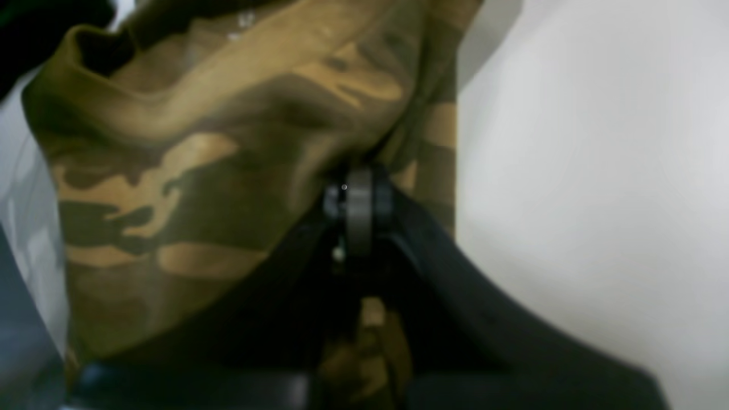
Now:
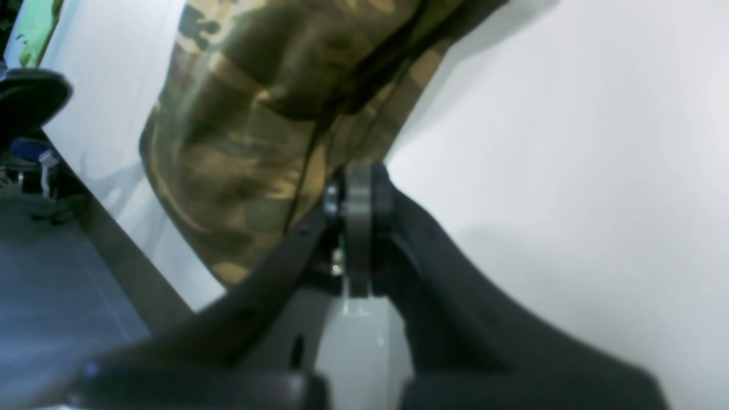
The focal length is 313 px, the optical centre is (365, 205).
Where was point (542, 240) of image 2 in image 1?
out of view
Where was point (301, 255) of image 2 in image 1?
on the gripper
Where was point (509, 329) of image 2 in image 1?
on the gripper
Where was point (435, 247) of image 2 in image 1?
on the gripper
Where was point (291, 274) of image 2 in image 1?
on the gripper
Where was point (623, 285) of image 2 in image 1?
out of view
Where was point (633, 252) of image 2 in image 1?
out of view
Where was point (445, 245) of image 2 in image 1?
on the gripper
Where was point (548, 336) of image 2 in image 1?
on the gripper
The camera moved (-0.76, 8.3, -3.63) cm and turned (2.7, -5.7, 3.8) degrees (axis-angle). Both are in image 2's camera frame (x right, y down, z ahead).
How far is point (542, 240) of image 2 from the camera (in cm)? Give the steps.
Same point in image 1: out of view, so can't triangulate
Estimated depth ~ 12.6 cm
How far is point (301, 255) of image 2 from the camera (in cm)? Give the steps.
Same point in image 1: it moves with the camera, so can't triangulate
Estimated depth ~ 7.5 cm
